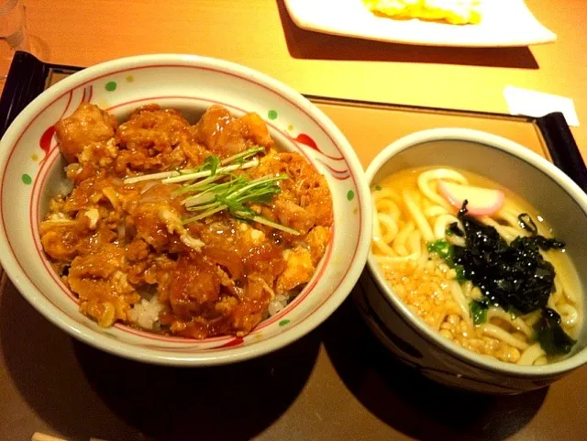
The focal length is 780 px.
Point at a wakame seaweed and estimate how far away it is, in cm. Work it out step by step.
Pixel: (506, 266)
Edge pixels: (458, 215), (548, 296)
Apparent span = √((548 - 458)² + (296 - 215)²) = 121 px
Physical span ≈ 6.8 cm
Depth = focal length · physical span / apparent span = 780 · 6.8 / 121 = 43.8 cm
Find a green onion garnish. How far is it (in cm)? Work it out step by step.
Pixel: (224, 187)
Edge pixels: (127, 178), (277, 192)
Apparent span = √((277 - 127)² + (192 - 178)²) = 151 px
Physical span ≈ 7.6 cm
Depth = focal length · physical span / apparent span = 780 · 7.6 / 151 = 39.3 cm
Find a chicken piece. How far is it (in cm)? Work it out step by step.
Pixel: (296, 192)
Edge pixels: (270, 152), (322, 226)
Apparent span = √((322 - 270)² + (226 - 152)²) = 90 px
Physical span ≈ 4.7 cm
Depth = focal length · physical span / apparent span = 780 · 4.7 / 90 = 40.7 cm
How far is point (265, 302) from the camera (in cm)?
36.8
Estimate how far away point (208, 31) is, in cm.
56.8
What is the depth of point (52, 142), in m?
0.392
